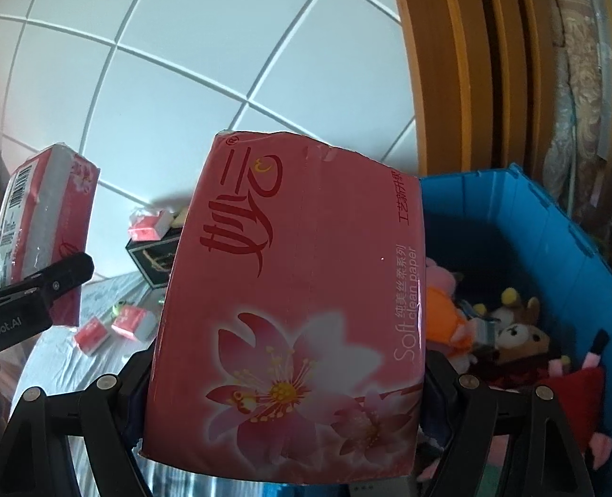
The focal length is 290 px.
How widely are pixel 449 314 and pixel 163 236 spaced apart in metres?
0.708

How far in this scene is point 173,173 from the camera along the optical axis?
77.3cm

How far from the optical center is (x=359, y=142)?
2.574 ft

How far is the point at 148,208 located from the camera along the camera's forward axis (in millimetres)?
756

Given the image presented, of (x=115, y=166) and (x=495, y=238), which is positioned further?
(x=115, y=166)

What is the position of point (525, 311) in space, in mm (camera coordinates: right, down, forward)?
(355, 103, 363)

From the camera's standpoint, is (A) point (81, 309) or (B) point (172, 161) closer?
(B) point (172, 161)

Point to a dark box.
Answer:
(152,259)

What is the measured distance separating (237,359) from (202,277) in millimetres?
24

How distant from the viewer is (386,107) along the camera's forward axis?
72.4 cm

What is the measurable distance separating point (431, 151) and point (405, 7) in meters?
0.383

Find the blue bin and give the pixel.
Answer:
(554, 240)

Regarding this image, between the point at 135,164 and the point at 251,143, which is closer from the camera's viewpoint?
the point at 251,143

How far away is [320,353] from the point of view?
0.076 m

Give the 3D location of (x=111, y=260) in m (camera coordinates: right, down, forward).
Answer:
(-0.732, 0.048, 0.929)

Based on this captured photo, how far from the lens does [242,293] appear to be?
0.254 ft

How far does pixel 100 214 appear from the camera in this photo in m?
0.810

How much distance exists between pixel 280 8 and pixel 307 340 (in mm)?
772

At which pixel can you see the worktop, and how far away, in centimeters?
(57,359), 66.0 centimeters

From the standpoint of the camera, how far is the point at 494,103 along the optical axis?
60.7 centimetres
